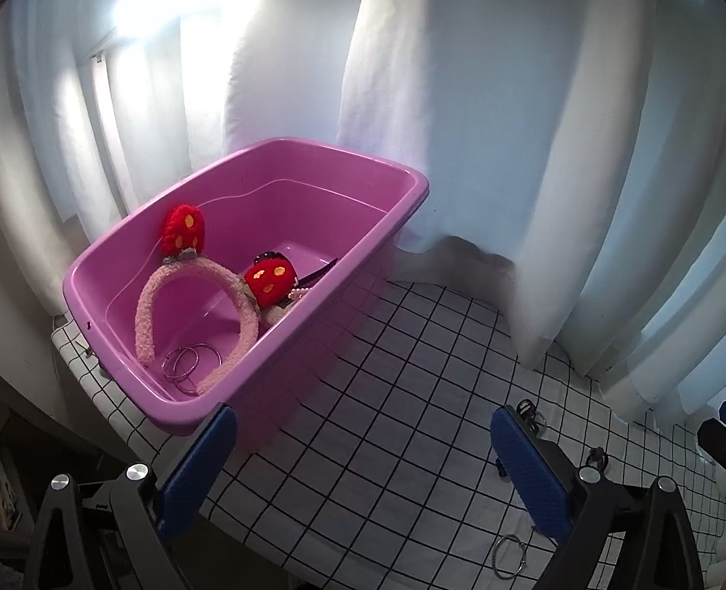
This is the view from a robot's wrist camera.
The picture puts pixel x=495, y=318 at a depth of 0.459 m.
From the viewpoint of this photo, pixel x=365, y=437 is 0.326 m away.
The depth of pixel x=529, y=545 is 0.237 m.
The distance from pixel x=400, y=412 to pixel x=520, y=507 is 0.189 m.
In the real scene, pixel x=425, y=460 and pixel x=495, y=318 are separated by 0.250 m, point to point.
The range from the camera to pixel x=400, y=412 is 0.348 m.
From where the picture was taken, pixel x=520, y=507 is about 0.270 m away.
The distance between the lens and pixel x=538, y=86 is 0.243 m.
